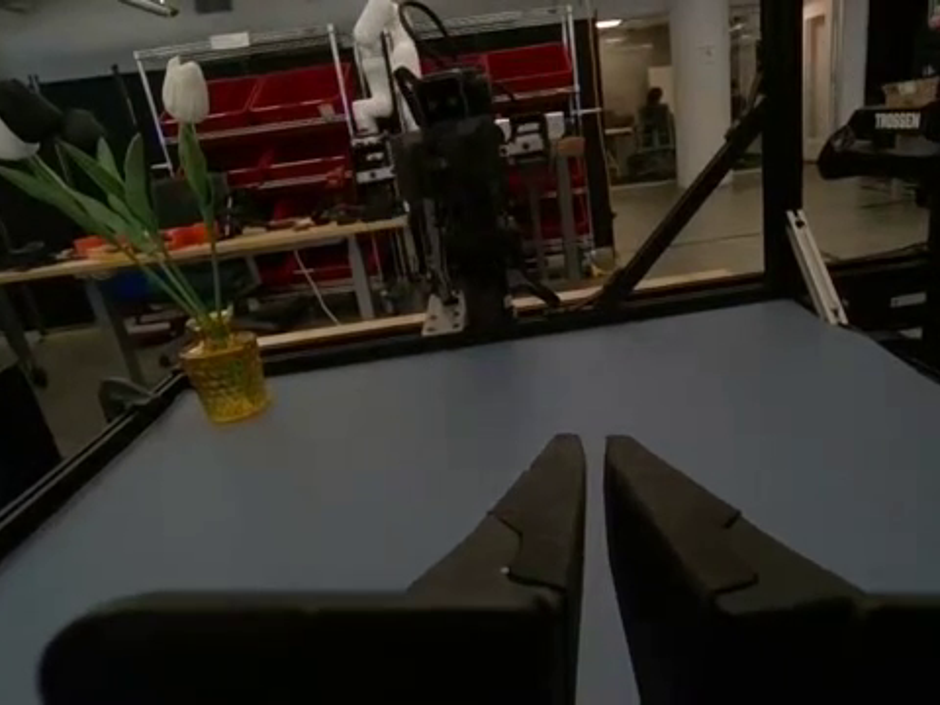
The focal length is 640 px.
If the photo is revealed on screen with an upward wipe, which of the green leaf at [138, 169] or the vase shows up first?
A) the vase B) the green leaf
A

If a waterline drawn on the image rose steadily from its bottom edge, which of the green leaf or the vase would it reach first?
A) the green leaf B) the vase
B

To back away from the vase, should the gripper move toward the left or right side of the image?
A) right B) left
A

